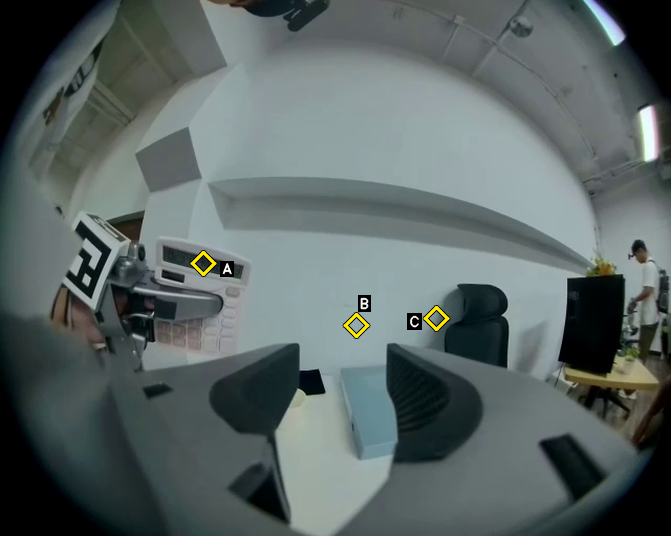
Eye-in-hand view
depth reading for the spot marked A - 139 mm
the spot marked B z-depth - 629 mm
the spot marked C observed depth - 656 mm
